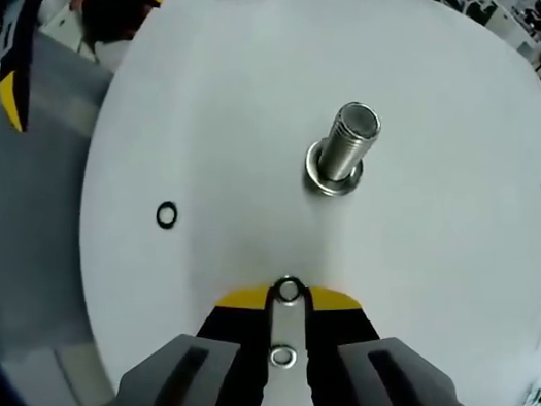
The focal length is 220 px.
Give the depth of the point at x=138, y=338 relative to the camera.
121 mm
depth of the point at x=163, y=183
145 mm
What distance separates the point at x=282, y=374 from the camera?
113 mm
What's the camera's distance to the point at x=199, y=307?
126 mm
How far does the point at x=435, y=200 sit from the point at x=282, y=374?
165 mm
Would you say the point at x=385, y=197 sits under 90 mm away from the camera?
nope
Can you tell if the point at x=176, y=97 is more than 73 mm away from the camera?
yep
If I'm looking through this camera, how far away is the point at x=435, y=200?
131 mm
